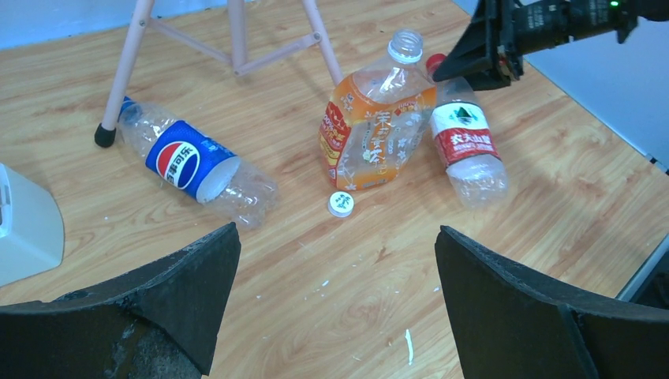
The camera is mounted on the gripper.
- How wide is the bottle at <187, 158>, so I know how far to open the claw? Use cm. Round it. Spell it out.
- six centimetres
- the white cap at <340, 204>, width
Use cm. Round it. Spell it out.
- three centimetres
